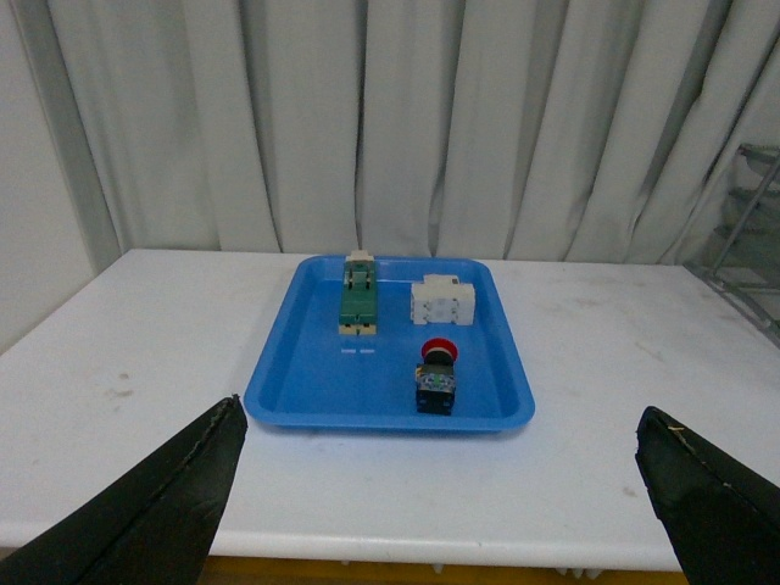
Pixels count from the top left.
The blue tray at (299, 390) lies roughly 405 mm from the fingertips.
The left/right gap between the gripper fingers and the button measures 37 mm to the right.
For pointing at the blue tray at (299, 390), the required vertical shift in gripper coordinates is down.
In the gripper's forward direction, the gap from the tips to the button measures 283 mm.
